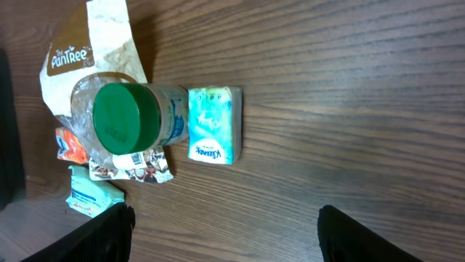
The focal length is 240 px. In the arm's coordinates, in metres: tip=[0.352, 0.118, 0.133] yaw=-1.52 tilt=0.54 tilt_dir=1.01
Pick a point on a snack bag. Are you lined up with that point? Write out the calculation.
Snack bag: at (71, 151)
Going straight down, the gripper lands at: (298, 150)
Offset right in the picture ≈ -0.337 m
Offset up in the picture ≈ -0.033 m
Picture right, in the arm's axes = (cos(yaw), sin(yaw)) = (cos(-1.52), sin(-1.52)) = (0.051, -0.999)
Picture up, in the arm's axes = (-sin(yaw), cos(yaw)) = (0.999, 0.051)
Move = offset right × picture right + offset up × picture up = -0.337 × (0.051, -0.999) + (-0.033) × (0.999, 0.051) = (-0.050, 0.335) m
Goal = tip + move = (0.352, 0.118) + (-0.050, 0.335) = (0.302, 0.453) m
Distance to move = √((-0.050)² + 0.335²) = 0.339 m
Lined up (within 0.02 m)? 0.339 ≥ 0.02, so no
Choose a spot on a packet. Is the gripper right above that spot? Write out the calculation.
Packet: at (94, 196)
Going straight down, the gripper lands at: (298, 150)
Offset right in the picture ≈ -0.291 m
Offset up in the picture ≈ -0.096 m
Picture right, in the arm's axes = (cos(yaw), sin(yaw)) = (cos(-1.52), sin(-1.52)) = (0.051, -0.999)
Picture up, in the arm's axes = (-sin(yaw), cos(yaw)) = (0.999, 0.051)
Move = offset right × picture right + offset up × picture up = -0.291 × (0.051, -0.999) + (-0.096) × (0.999, 0.051) = (-0.111, 0.286) m
Goal = tip + move = (0.352, 0.118) + (-0.111, 0.286) = (0.241, 0.404) m
Distance to move = √((-0.111)² + 0.286²) = 0.307 m
Lined up (within 0.02 m)? 0.307 ≥ 0.02, so no
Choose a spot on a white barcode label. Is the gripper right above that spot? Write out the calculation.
White barcode label: at (129, 161)
Going straight down, the gripper lands at: (298, 150)
Offset right in the picture ≈ -0.200 m
Offset up in the picture ≈ -0.029 m
Picture right, in the arm's axes = (cos(yaw), sin(yaw)) = (cos(-1.52), sin(-1.52)) = (0.051, -0.999)
Picture up, in the arm's axes = (-sin(yaw), cos(yaw)) = (0.999, 0.051)
Move = offset right × picture right + offset up × picture up = -0.200 × (0.051, -0.999) + (-0.029) × (0.999, 0.051) = (-0.039, 0.198) m
Goal = tip + move = (0.352, 0.118) + (-0.039, 0.198) = (0.313, 0.316) m
Distance to move = √((-0.039)² + 0.198²) = 0.202 m
Lined up (within 0.02 m)? 0.202 ≥ 0.02, so no
